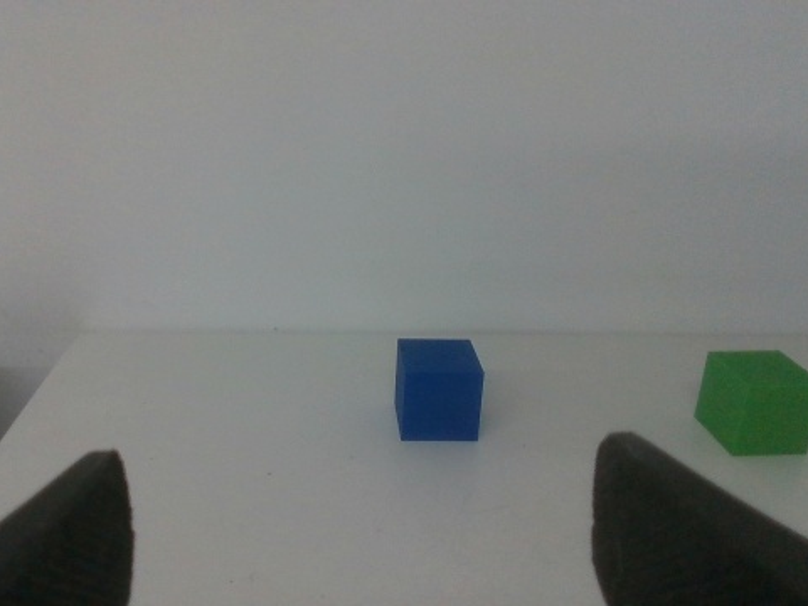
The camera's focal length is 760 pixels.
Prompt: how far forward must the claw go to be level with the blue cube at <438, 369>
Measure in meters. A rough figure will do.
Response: 0.33

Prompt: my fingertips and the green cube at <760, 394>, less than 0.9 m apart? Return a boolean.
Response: true

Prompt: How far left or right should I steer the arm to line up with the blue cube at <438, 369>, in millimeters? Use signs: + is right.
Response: 57

